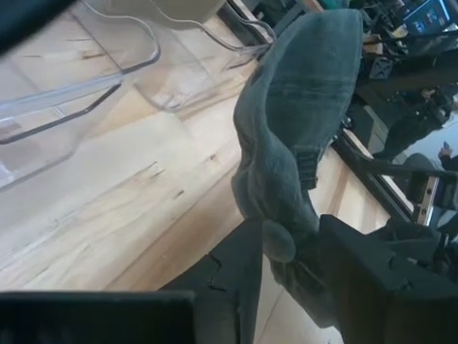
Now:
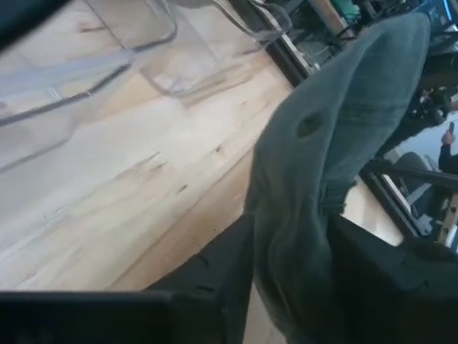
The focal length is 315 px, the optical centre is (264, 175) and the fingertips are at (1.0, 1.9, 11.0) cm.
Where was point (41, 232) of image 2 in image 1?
[52, 234]
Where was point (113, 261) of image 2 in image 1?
[116, 258]
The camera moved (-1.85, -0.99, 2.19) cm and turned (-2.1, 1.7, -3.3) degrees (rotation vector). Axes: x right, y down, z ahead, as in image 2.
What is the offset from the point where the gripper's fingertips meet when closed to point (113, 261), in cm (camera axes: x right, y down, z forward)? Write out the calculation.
Match in image 1: (116, 258)
Lens distortion: small
Without the rotation = (116, 258) rotated by (2.1, -1.7, 3.3) degrees = (101, 238)
Disparity in y = 238 - 261 = -23 px
Pixels from centre = 238 - 175 = 63 px
Depth = (focal length × move down - pixels from centre × move ahead) / disparity = (315 × (-0.99) - 63 × 2.19) / (-23) = (-311.85 - 137.97) / (-23) = -449.82 / (-23) = 19.6 cm
Right of the camera = (x - centre x) × depth / focal length = (113 - 264) × 19.6 / 315 = -9.4 cm
Down from the camera = (y - centre y) × depth / focal length = (261 - 175) × 19.6 / 315 = 5.4 cm
Offset = (right, down, depth) - fingertips = (-9.4, 5.4, 19.6) - (1.0, 1.9, 11.0) = (-10.4, 3.5, 8.6) cm
Is that point where the fingertips would close? no
